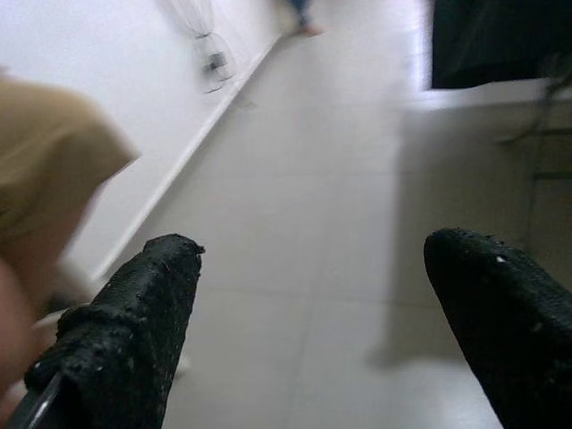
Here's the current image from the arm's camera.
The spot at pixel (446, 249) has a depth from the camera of four inches.
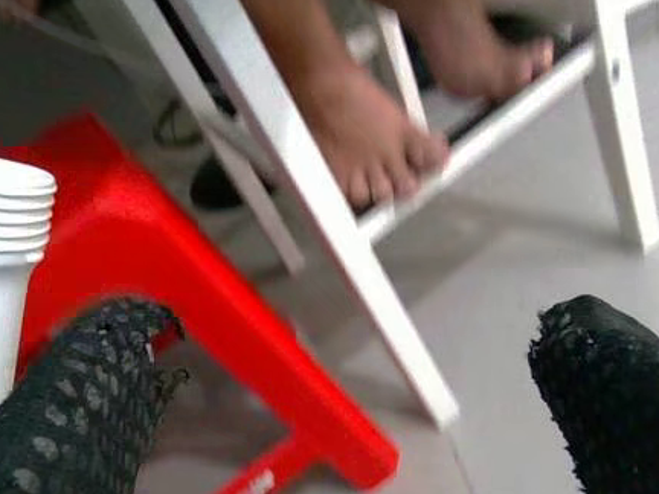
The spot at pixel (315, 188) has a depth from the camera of twenty-one inches.
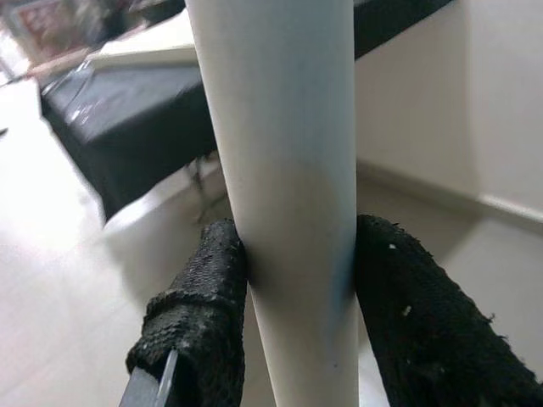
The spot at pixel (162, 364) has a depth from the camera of two inches.
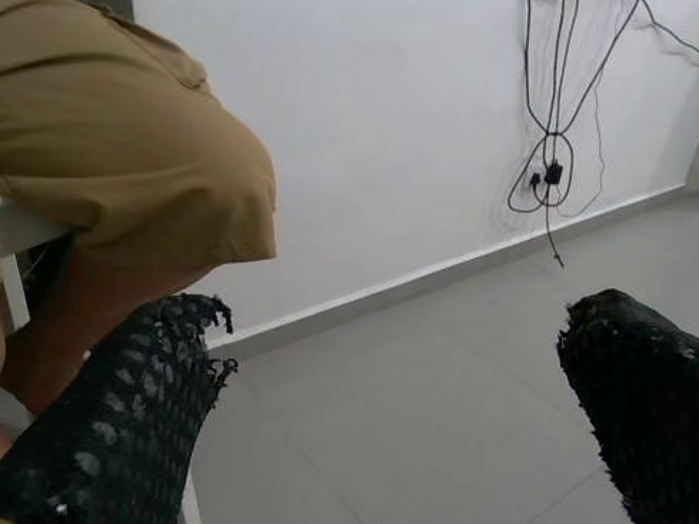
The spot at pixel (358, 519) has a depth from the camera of forty-one inches.
